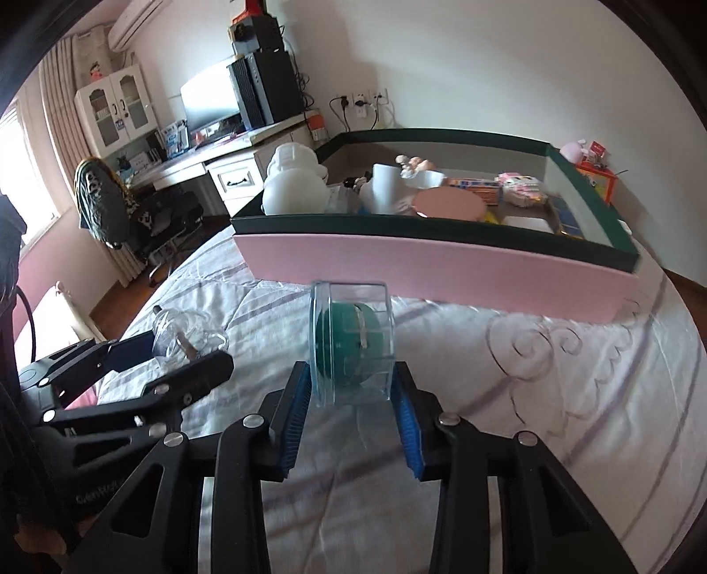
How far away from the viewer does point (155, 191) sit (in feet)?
4.167

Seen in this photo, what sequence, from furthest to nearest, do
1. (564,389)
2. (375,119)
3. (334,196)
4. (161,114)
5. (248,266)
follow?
1. (161,114)
2. (375,119)
3. (248,266)
4. (334,196)
5. (564,389)

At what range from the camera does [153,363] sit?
16.7 cm

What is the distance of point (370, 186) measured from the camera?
16.8cm

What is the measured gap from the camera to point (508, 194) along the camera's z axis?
210 millimetres

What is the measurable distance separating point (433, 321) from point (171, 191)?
183.1 cm

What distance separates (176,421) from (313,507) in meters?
0.068

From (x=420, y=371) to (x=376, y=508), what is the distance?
7.2 cm

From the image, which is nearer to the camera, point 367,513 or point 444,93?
point 367,513

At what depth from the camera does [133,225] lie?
114.8cm

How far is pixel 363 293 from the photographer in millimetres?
103

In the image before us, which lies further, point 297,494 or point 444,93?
point 444,93

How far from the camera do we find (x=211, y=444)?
66mm

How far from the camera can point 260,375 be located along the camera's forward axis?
148 mm

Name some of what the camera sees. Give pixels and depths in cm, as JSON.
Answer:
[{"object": "teal disc", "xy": [351, 337], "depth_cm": 8.9}]

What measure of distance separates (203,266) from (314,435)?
0.205 m

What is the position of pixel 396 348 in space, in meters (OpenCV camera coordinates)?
(0.026, 0.025, 0.146)

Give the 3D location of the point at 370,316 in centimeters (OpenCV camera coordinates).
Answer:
(0.8, 0.5, 9.3)
